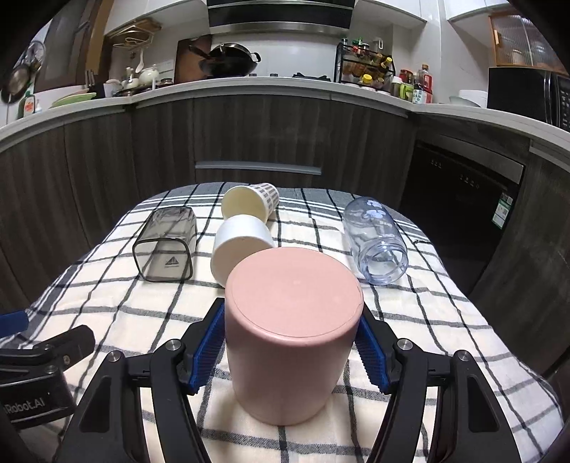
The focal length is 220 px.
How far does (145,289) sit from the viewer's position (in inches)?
8.10

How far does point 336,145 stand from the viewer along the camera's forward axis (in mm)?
859

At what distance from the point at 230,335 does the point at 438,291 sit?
27.2cm

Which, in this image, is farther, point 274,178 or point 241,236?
point 274,178

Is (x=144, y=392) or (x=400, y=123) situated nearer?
(x=144, y=392)

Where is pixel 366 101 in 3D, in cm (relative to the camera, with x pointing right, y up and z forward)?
(32.4, 60.8, 73.4)

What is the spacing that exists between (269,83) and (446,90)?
2.856ft

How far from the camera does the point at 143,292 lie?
0.20 m

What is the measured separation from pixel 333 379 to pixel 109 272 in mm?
286

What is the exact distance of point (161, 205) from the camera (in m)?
0.39

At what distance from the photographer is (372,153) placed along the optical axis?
864 mm

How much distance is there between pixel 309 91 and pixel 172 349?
0.95 m

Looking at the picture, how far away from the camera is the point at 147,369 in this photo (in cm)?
5.9

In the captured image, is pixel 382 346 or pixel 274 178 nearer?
pixel 382 346

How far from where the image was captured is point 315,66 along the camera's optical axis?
104.9 centimetres

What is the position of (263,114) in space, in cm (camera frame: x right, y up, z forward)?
(-10.6, 55.0, 79.6)

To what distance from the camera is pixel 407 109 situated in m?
0.71

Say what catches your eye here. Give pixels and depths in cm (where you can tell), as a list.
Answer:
- pink cup (290, 331): 6.9 cm
- grey container (166, 244): 20.0 cm
- clear jar (376, 246)
- white cup (239, 246): 19.5 cm
- checked cloth (428, 321): 19.8 cm
